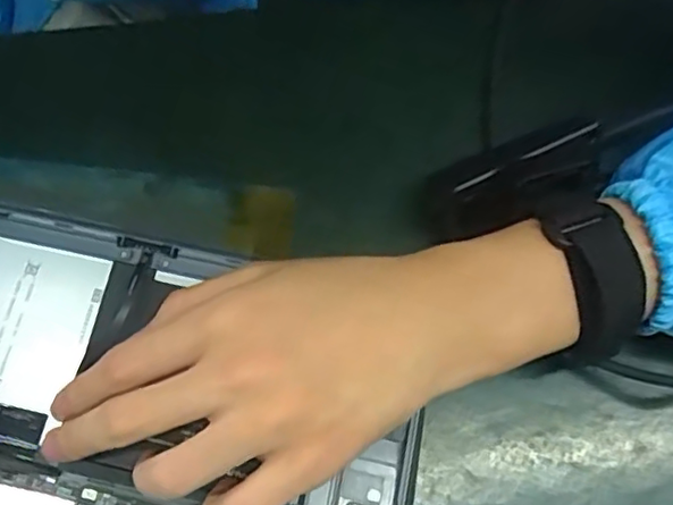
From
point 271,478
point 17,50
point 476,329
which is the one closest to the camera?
point 271,478

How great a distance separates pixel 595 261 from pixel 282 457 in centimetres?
13.6

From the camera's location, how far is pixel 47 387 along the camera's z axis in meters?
0.262

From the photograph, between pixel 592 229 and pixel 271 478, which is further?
pixel 592 229

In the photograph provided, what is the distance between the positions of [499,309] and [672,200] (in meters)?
0.077

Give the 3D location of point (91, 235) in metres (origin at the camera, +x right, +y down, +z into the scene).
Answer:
(-0.109, -0.007, 0.289)

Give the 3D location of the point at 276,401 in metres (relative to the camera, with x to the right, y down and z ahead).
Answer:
(-0.021, 0.051, 0.224)

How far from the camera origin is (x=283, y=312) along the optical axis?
0.762ft

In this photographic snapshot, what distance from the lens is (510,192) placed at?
0.960 feet

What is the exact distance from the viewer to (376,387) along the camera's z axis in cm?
23.8

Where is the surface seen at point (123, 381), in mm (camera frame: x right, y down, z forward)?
(-77, 47, 233)

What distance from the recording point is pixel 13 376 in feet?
0.865

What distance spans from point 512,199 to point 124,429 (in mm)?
180

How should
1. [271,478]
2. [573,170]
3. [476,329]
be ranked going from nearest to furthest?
[271,478]
[476,329]
[573,170]

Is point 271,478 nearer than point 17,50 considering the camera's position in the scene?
Yes

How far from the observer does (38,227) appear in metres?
0.288

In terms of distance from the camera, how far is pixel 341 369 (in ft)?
0.764

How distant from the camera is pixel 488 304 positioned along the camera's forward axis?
10.07 inches

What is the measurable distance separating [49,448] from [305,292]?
0.120 m

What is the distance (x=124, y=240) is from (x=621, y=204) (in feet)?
0.665

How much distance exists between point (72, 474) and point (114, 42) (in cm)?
23.1

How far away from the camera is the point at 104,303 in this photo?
280 millimetres

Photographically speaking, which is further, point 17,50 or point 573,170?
point 17,50
